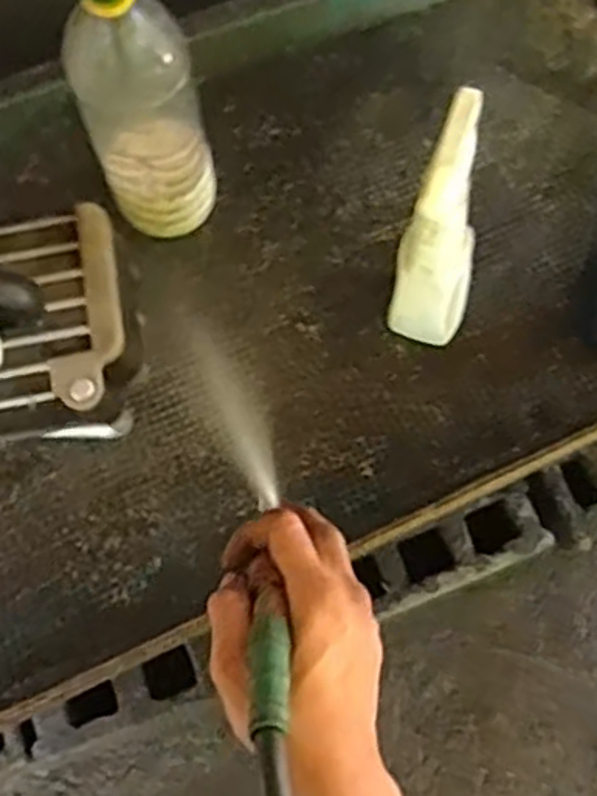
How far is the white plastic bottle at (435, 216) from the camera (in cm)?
68.7
